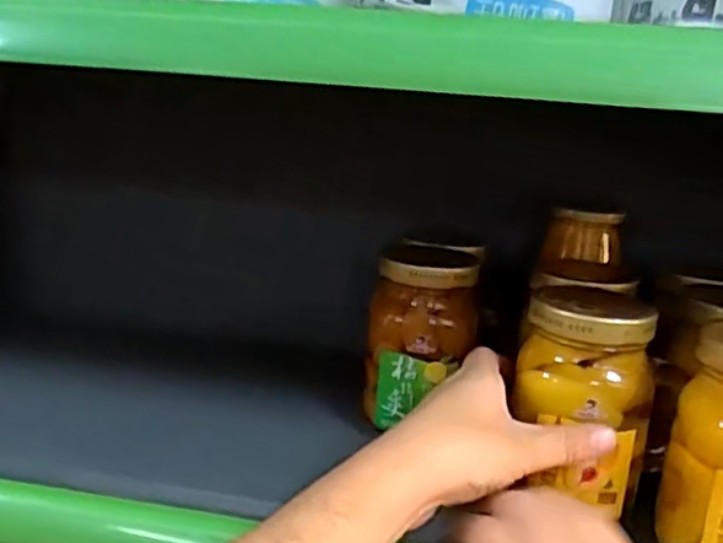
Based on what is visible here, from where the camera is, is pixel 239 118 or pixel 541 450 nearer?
pixel 541 450

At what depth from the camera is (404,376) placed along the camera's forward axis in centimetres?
50.0

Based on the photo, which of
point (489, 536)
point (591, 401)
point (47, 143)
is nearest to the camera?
point (489, 536)

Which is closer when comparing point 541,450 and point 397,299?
point 541,450

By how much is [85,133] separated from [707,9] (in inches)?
24.20

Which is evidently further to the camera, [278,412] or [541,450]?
[278,412]

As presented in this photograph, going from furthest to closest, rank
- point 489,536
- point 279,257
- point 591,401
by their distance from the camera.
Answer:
point 279,257 → point 591,401 → point 489,536

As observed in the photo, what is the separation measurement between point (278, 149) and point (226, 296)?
19.3 cm

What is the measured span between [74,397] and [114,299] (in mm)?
115

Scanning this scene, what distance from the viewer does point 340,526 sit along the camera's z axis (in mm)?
306

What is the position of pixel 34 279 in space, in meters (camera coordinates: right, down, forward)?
(-0.336, 0.008, 0.754)

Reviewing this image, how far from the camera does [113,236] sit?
80.8 cm

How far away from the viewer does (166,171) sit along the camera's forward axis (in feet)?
2.73

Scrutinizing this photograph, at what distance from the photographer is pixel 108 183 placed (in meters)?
0.79

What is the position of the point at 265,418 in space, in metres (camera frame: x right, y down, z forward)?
(-0.124, 0.191, 0.951)

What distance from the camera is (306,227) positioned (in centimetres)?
94.9

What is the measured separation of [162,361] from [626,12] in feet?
2.22

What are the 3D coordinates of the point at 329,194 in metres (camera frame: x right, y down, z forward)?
(-0.041, -0.099, 0.946)

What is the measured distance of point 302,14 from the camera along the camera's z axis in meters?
0.35

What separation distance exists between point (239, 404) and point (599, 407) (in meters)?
0.61

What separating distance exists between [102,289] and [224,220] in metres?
0.17

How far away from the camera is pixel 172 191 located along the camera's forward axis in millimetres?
852

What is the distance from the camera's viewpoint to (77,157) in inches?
29.93
